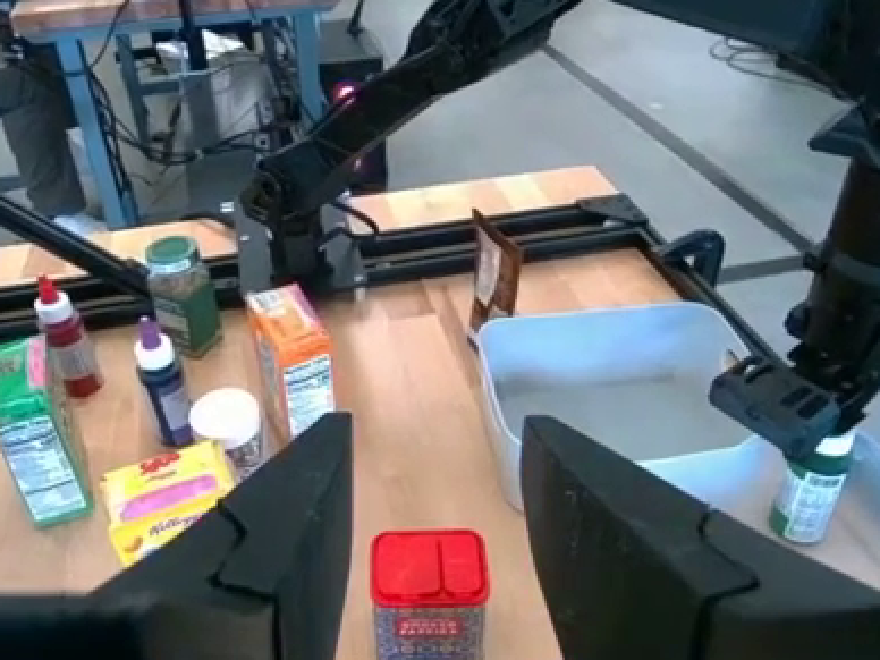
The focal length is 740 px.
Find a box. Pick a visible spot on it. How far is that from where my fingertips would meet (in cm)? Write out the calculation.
Where the fingertips would meet: pixel (447, 447), depth ≈ 10.9 cm
Box: pixel (28, 413), depth ≈ 47.9 cm
Ahead = object depth - fingertip depth = 47.9 - 10.9 = 37.0 cm
Right of the fingertips ≈ -23.7 cm
Down from the fingertips ≈ 4.2 cm
Total distance = √(ahead² + right² + down²) = √(37.0² + (-23.7)² + 4.2²) = 44.1 cm
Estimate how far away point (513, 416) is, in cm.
60.2
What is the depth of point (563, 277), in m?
0.759
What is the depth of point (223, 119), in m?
2.703
